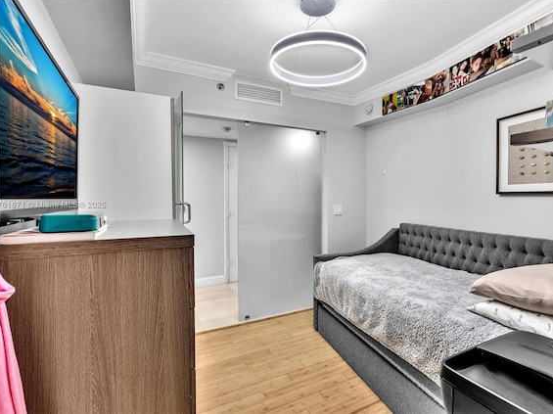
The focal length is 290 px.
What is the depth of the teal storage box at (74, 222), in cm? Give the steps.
Edges: (37, 222), (103, 222)
Actual size ~ 20.6 cm
Size in the image = 103 - 37 = 66 px
Distance from the camera = focal length * actual size / size in the image = 290 * 20.6 / 66 = 90.5 cm
